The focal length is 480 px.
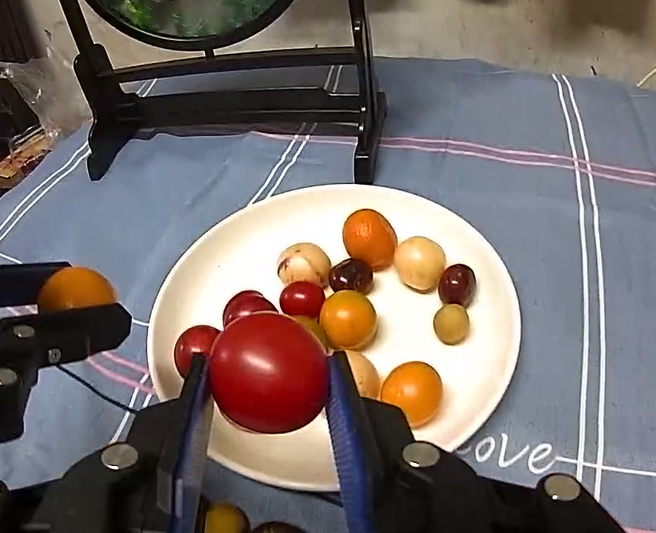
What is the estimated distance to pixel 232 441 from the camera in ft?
0.892

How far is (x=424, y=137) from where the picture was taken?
0.483 meters

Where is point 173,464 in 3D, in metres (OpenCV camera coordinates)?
(-0.026, 0.034, 0.073)

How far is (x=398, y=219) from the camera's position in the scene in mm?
382

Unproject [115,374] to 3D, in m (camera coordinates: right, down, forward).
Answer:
(-0.161, 0.085, 0.331)

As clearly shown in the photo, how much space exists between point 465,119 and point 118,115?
0.432 metres

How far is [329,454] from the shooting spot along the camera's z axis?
27.1cm

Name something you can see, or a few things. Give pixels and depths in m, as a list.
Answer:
- red tomato (269, 372): 0.107 m

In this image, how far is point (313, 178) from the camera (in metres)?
0.474

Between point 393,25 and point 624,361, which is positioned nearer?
point 624,361

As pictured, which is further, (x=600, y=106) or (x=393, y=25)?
(x=393, y=25)

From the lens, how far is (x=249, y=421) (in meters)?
0.108

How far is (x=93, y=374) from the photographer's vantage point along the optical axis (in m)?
0.331

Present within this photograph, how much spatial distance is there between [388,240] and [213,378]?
0.257m

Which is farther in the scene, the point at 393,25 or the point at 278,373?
the point at 393,25

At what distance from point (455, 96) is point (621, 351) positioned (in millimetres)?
359

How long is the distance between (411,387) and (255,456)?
0.100 meters

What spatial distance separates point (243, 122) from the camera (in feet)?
1.713
